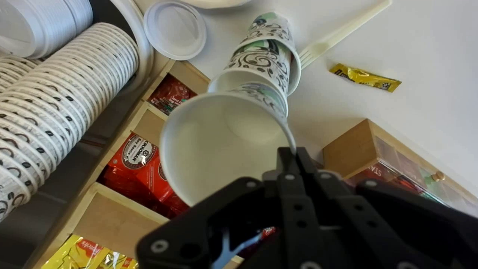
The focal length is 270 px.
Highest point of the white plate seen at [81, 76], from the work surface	146 mm
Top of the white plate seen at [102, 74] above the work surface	125 mm
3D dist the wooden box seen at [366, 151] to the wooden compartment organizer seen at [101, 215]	396 mm
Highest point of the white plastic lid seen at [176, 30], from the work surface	21 mm
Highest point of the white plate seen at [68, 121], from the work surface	205 mm
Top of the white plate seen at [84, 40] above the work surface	82 mm
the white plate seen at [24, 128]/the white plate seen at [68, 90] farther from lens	the white plate seen at [68, 90]
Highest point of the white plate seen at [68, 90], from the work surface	177 mm
